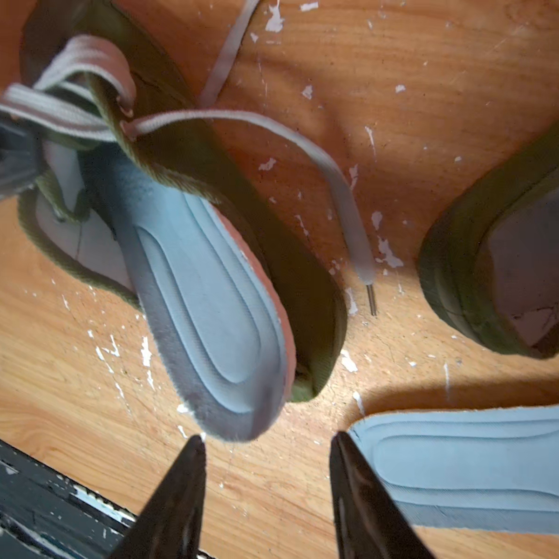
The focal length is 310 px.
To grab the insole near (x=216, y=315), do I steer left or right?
left
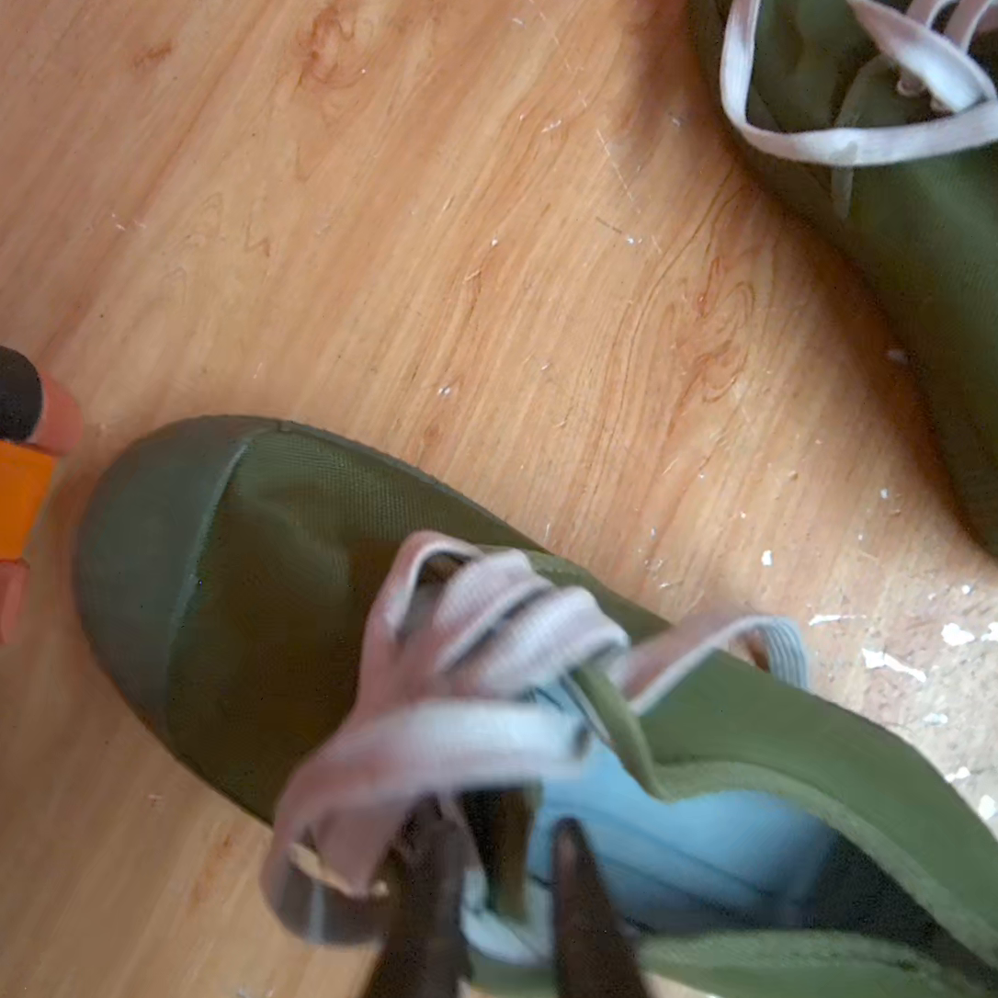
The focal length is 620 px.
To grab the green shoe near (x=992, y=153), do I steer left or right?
right
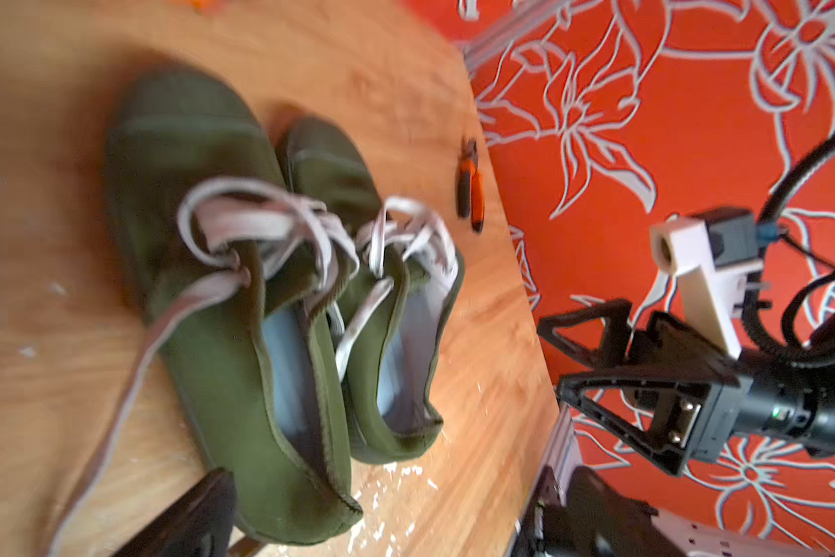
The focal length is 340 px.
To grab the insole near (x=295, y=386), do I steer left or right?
left
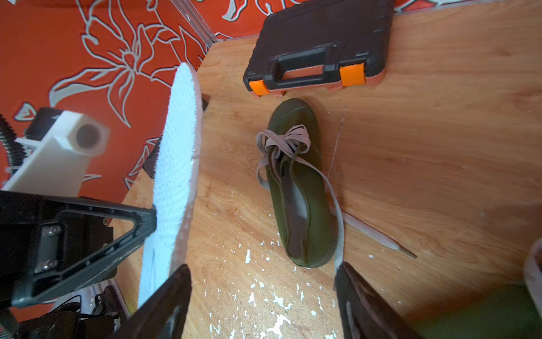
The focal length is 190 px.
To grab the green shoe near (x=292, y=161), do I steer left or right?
right
